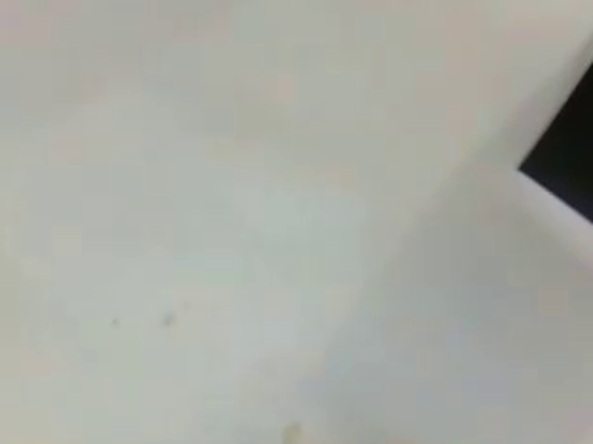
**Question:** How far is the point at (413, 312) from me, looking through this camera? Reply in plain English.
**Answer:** From the lens, the point at (413, 312) is about 31.5cm away.

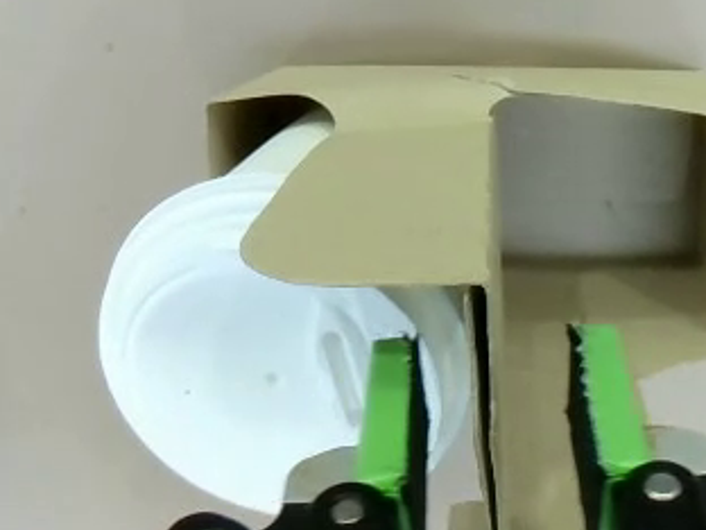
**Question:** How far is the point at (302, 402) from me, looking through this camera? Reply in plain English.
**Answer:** From the lens, the point at (302, 402) is about 19.8cm away.

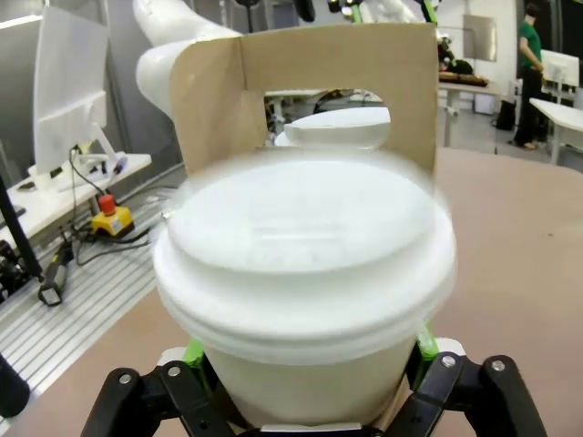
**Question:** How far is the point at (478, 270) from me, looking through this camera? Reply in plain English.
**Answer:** From the lens, the point at (478, 270) is about 30.7cm away.

